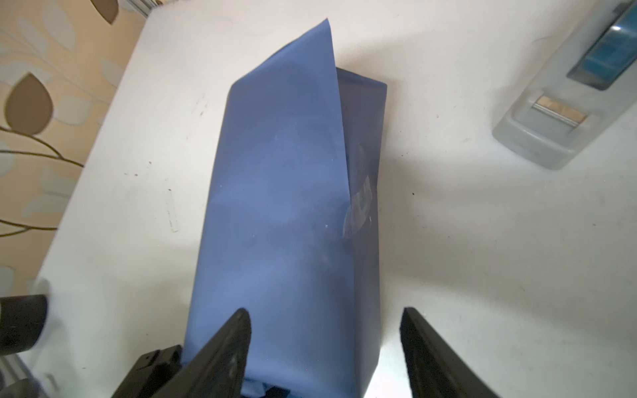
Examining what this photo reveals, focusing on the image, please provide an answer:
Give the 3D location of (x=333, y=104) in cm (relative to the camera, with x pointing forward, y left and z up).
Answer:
(14.6, -0.5, 5.4)

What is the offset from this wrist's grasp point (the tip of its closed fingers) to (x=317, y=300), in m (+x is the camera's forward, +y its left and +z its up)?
(0.032, 0.004, -0.007)

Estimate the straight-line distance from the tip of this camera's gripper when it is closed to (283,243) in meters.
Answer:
0.057

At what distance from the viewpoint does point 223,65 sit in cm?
36.0

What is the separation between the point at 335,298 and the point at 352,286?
0.011 metres

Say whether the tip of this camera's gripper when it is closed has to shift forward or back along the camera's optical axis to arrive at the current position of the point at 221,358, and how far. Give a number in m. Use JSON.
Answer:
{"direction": "back", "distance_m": 0.027}

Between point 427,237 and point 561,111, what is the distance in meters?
0.109

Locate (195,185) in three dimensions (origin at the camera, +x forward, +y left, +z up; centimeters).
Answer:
(31.1, 18.2, 1.1)

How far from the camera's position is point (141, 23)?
1.908ft

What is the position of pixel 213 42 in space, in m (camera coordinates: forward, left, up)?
(0.392, 0.200, 0.251)

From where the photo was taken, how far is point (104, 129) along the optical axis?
0.472 metres

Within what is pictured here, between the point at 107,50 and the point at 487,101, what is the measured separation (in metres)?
0.783

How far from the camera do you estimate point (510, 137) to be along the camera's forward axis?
16.5cm

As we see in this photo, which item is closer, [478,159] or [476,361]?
[476,361]

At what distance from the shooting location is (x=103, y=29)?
1.706 feet

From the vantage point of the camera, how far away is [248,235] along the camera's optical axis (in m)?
0.154

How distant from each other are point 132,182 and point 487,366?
0.507 meters

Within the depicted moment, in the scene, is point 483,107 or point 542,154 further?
point 483,107

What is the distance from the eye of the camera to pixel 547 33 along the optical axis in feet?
0.605

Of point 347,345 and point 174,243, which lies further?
point 174,243

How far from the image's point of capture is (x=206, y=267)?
163mm

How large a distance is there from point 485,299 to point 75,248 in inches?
23.79

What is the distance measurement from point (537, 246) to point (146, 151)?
0.521 m

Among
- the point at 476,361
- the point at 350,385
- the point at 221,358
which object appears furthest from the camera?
the point at 476,361

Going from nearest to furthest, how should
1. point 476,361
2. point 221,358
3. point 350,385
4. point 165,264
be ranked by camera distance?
point 221,358, point 350,385, point 476,361, point 165,264

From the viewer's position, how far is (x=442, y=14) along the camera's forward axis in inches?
9.00

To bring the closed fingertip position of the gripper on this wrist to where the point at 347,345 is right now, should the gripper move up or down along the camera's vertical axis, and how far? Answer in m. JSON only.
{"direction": "down", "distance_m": 0.025}
